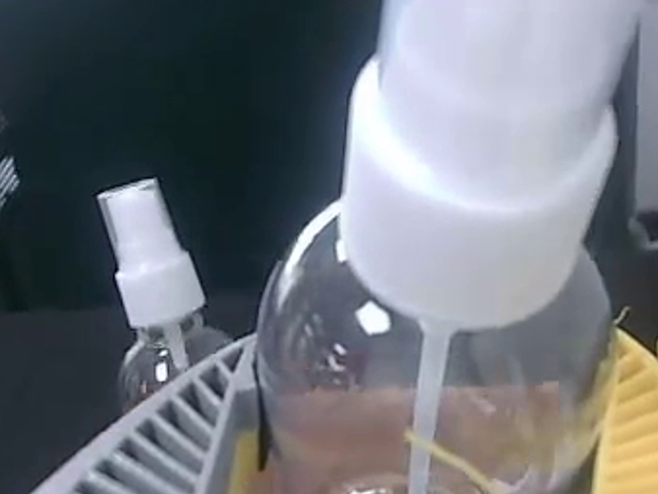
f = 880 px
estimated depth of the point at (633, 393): 11 centimetres.
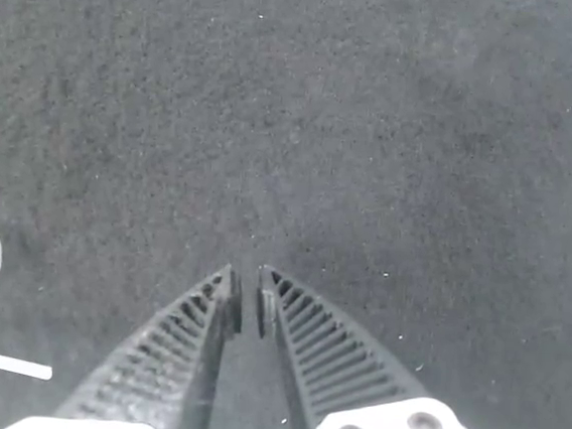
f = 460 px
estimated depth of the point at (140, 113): 18 centimetres.
